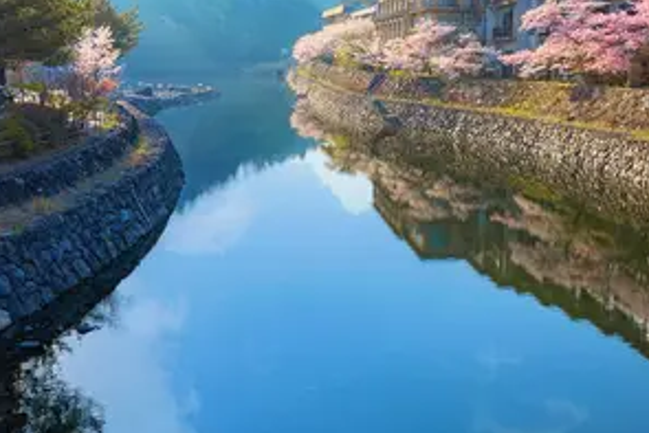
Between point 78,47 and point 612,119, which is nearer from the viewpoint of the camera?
point 612,119

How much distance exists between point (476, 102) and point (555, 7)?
715cm

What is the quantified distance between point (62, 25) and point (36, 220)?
1249 cm

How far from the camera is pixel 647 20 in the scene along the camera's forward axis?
3819 centimetres

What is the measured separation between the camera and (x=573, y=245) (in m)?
25.8

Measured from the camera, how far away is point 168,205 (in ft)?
108

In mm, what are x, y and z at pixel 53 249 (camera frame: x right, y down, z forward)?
(-6407, 769, 20835)

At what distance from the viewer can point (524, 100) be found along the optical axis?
1875 inches

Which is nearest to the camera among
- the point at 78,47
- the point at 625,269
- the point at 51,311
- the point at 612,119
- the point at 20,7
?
the point at 51,311

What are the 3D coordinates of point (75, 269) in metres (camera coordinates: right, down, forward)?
(-6.07, 1.28, 21.50)

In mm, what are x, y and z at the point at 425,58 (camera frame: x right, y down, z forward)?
(7458, -11667, 63589)

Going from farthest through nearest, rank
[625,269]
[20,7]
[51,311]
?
1. [20,7]
2. [625,269]
3. [51,311]

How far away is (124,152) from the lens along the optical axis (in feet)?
109

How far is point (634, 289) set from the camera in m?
21.3

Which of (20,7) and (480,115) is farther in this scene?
(480,115)

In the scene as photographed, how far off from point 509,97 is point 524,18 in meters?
6.01

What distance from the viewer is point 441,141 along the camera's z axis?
49.7 meters

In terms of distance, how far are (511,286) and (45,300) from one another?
11.3 metres

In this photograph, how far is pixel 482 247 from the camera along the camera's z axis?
26.3m

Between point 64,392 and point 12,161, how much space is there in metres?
11.5

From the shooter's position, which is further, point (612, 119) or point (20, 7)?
point (612, 119)

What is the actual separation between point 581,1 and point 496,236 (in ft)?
84.2

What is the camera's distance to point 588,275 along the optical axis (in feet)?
74.7
